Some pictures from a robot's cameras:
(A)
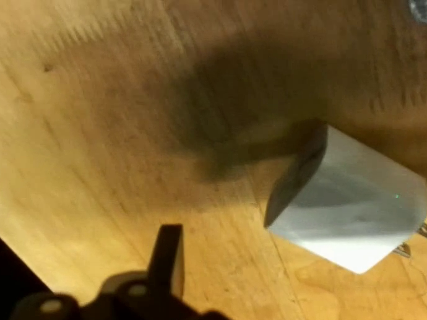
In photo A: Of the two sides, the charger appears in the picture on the right.
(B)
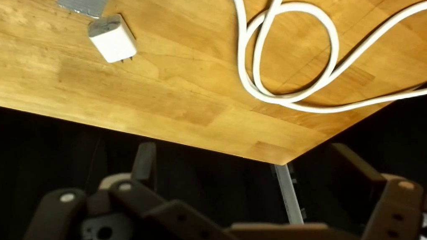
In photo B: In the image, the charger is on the left.
